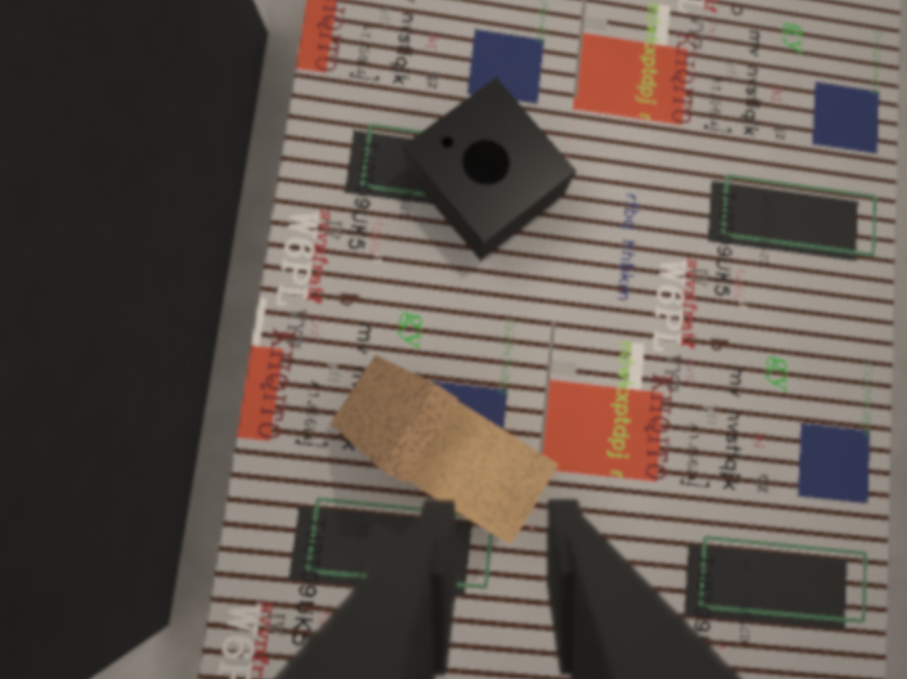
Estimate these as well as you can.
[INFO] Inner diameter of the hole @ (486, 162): 39 millimeters
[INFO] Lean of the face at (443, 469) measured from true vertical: 90°
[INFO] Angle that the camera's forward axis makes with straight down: 9°
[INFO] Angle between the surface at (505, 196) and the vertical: 90°
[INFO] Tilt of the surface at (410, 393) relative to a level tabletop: 56°
